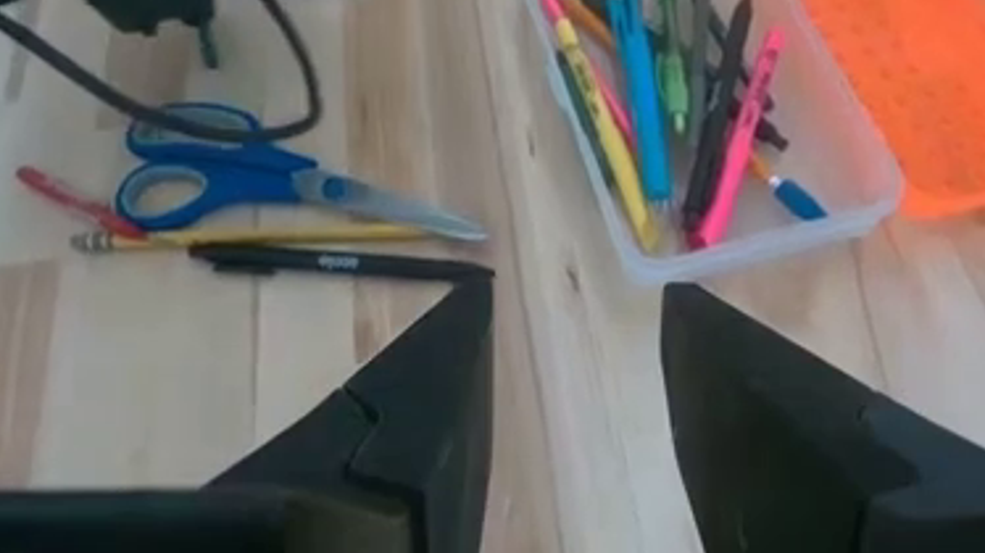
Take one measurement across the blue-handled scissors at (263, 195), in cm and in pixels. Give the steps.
Physical span ≈ 18.1 cm
Edge pixels: (129, 174), (485, 232)
Span in pixels = √((485 - 129)² + (232 - 174)²) = 361 px
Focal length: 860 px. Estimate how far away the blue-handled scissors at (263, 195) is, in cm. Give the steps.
Distance = focal length × physical span / span in pixels = 860 × 18.1 / 361 = 43.1 cm
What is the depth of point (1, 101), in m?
0.46
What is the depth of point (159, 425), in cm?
36.5
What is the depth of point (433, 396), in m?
0.07
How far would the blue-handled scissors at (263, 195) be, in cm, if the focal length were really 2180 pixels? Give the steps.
Distance = focal length × physical span / span in pixels = 2180 × 18.1 / 361 = 109.3 cm
